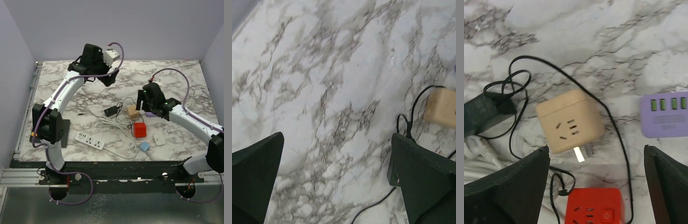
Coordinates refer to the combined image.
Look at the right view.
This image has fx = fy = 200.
1. left/right distance from the fingertips to the tan cube plug at pixel (570,121)
In centimetres, please. Answer in a sentence.
The left-right offset of the tan cube plug at pixel (570,121) with respect to the end effector is 3.0 cm to the left.
2. Tell me the gap between the fingertips and the red cube socket at pixel (593,217). In centimetres, please. Answer in a sentence.
The Euclidean distance from the gripper fingertips to the red cube socket at pixel (593,217) is 9.8 cm.
3. Please estimate how far the tan cube plug at pixel (570,121) lies ahead of the gripper tips along its pointing axis. In centimetres, please. Answer in a sentence.
The approach depth from the fingertips to the tan cube plug at pixel (570,121) is about 5.8 cm.
